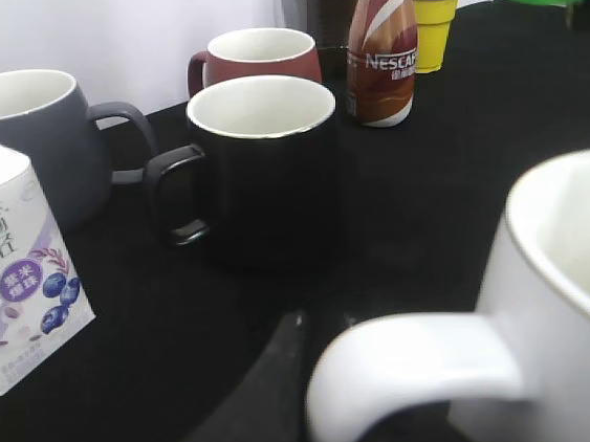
the spot at pixel x=215, y=102 observed depth (m) ... 0.287
closer to viewer the spot at pixel x=441, y=90 vs the spot at pixel x=158, y=193 ... spot at pixel x=158, y=193
dist the spot at pixel x=334, y=297 to the spot at pixel x=441, y=90 (m) ... 0.292
the spot at pixel x=202, y=129 camera distance (m) ... 0.248
depth at the spot at pixel x=254, y=200 (m) ... 0.256
measured depth of the spot at pixel x=262, y=40 (m) ... 0.386
